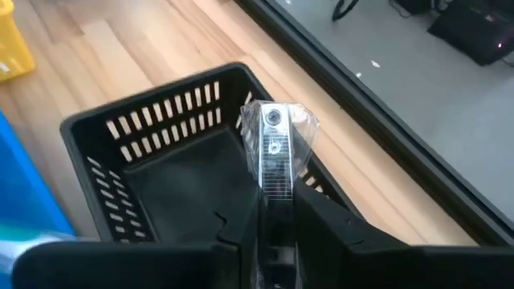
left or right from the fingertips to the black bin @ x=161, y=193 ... Left
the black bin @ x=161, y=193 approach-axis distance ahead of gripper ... 5.8 centimeters
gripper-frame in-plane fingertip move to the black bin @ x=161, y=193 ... 7.4 centimeters left, 3.6 centimeters down
